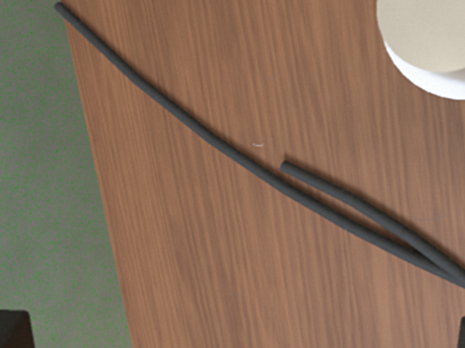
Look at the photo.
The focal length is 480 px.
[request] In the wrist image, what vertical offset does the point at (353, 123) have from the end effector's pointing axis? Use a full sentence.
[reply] The tool-frame vertical offset from the gripper line to the point at (353, 123) comes out to 2.1 cm up.
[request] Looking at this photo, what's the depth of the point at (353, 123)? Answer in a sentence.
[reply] The camera's distance to the point at (353, 123) comes out to 24.9 cm.
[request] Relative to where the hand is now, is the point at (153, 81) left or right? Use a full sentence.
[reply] To bring the tool in line with the point at (153, 81), nudge it left.
